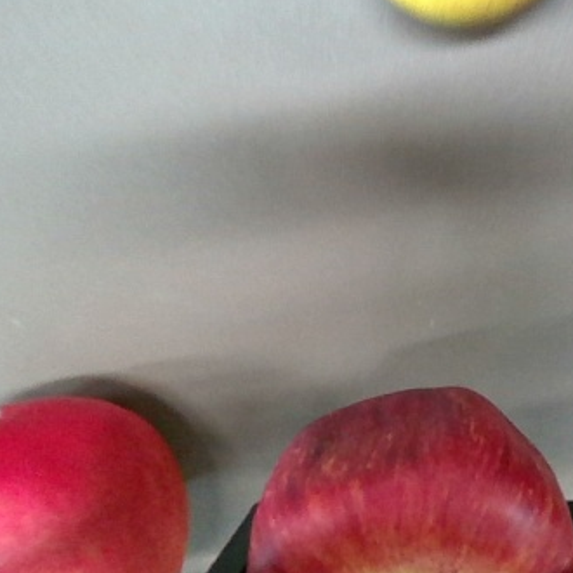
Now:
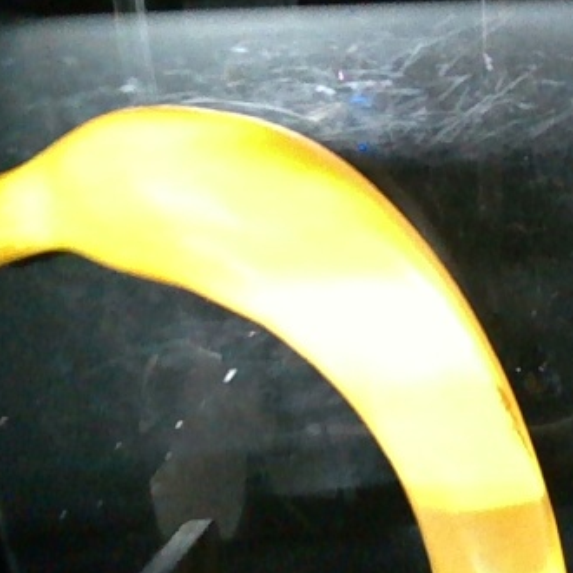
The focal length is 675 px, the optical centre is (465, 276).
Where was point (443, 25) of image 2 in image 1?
out of view
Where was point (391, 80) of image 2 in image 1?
out of view
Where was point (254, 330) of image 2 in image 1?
out of view
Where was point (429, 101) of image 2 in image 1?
out of view
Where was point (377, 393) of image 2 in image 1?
out of view
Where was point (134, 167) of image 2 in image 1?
out of view
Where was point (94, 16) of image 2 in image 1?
out of view
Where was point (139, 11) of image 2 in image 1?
out of view
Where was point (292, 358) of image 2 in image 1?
out of view
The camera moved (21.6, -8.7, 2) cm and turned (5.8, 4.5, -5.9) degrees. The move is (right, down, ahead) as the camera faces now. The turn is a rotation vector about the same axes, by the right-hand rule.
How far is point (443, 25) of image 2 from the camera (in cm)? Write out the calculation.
In image 1: out of view, so can't triangulate
Depth by eye ≈ 15.7 cm
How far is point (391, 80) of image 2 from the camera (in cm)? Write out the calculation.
In image 1: out of view, so can't triangulate
Depth by eye ≈ 15.9 cm
